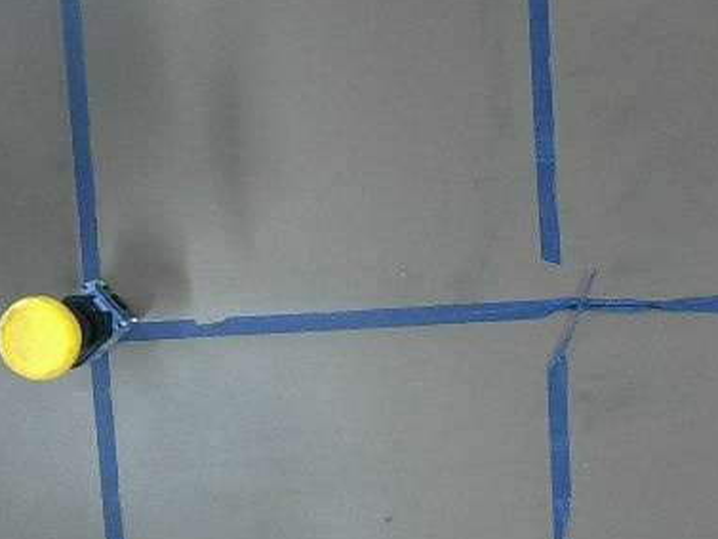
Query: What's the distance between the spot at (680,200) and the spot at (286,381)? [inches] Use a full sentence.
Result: A string stretched from the spot at (680,200) to the spot at (286,381) would measure 8.8 in.
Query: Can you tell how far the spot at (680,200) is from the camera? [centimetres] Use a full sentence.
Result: The distance from the camera to the spot at (680,200) is 44.1 cm.
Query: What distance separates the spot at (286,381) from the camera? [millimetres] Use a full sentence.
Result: The distance from the camera to the spot at (286,381) is 470 mm.
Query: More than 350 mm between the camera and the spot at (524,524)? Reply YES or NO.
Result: YES
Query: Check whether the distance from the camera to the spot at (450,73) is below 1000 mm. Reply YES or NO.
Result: YES
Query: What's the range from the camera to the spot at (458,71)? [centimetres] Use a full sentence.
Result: The z-distance from the camera to the spot at (458,71) is 45.0 cm.
